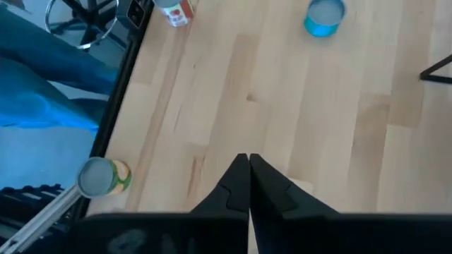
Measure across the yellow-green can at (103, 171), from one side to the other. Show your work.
True size ~ 6.0 cm
Opposite edges: (103, 158), (103, 196)
Size in pixels = 196 - 158 = 38 px
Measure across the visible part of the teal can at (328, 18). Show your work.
True size ~ 6.2 cm
Opposite edges: (305, 18), (342, 18)
Size in pixels = 342 - 305 = 37 px
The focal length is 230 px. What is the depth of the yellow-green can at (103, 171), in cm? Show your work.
Distance = focal length * true size / size in pixels = 230 * 6.0 / 38 = 36.3 cm
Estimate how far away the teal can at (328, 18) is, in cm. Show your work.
Distance = focal length * true size / size in pixels = 230 * 6.2 / 37 = 38.5 cm
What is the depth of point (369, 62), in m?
0.397
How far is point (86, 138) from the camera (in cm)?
133.3
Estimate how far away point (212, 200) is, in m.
0.062
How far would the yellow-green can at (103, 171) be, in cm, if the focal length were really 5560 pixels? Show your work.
Distance = focal length * true size / size in pixels = 5560 * 6.0 / 38 = 877.9 cm
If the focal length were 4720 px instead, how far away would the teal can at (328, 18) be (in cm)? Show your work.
Distance = focal length * true size / size in pixels = 4720 * 6.2 / 37 = 790.9 cm
